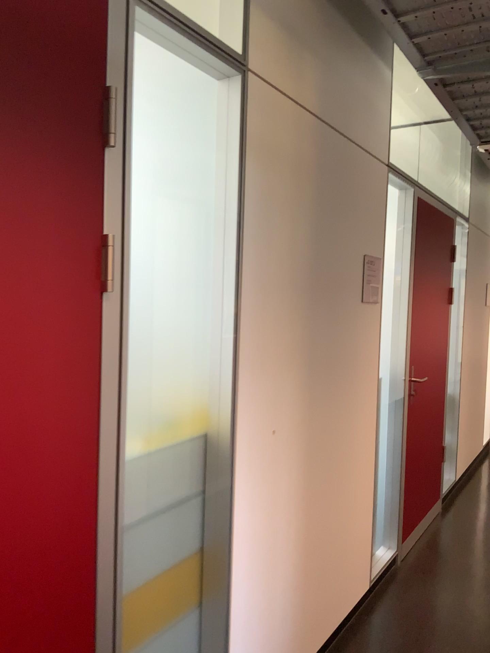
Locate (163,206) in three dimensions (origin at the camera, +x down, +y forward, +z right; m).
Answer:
(-0.31, 1.43, -0.22)

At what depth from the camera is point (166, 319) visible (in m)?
1.49

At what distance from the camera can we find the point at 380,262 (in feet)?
8.79

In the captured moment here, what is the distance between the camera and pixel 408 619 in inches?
101

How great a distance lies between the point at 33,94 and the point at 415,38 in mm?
1264

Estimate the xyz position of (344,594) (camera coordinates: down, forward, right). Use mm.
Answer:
(1235, 2492, 451)

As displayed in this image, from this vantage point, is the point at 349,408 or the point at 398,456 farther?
the point at 398,456

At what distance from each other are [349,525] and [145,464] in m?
1.40

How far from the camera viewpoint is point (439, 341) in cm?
368

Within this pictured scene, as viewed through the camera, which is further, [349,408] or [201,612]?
[349,408]

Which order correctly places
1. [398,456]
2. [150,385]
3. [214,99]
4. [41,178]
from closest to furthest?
[41,178], [150,385], [214,99], [398,456]

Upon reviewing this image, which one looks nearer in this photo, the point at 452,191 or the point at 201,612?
the point at 201,612

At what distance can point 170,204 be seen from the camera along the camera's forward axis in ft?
4.82

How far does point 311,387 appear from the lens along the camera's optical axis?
6.74 ft

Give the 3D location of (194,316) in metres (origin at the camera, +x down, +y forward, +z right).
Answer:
(-0.02, 1.61, -0.15)

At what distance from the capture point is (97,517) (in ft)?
3.85

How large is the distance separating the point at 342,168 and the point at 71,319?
147 cm

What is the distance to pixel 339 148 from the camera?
217 centimetres

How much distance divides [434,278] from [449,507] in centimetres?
167

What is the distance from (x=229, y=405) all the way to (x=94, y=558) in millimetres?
577

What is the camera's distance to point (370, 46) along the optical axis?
2.39 m

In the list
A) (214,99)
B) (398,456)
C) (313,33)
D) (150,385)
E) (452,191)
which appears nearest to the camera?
(150,385)

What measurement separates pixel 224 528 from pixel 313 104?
1.47 metres
